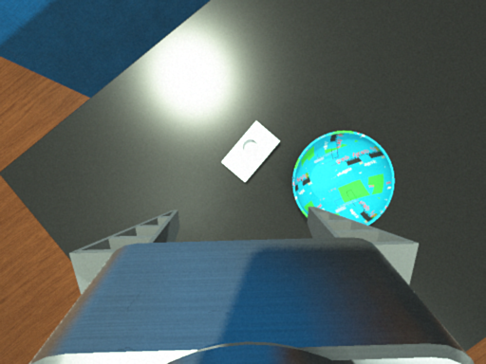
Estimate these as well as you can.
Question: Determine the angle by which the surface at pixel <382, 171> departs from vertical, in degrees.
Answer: 27 degrees

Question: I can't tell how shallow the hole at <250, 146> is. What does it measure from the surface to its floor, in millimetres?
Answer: 9 mm

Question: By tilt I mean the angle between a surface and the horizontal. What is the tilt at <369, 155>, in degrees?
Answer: 56 degrees

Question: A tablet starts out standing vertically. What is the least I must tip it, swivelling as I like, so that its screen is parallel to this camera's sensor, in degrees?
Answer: 87 degrees

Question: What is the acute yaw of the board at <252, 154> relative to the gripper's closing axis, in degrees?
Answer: 48 degrees

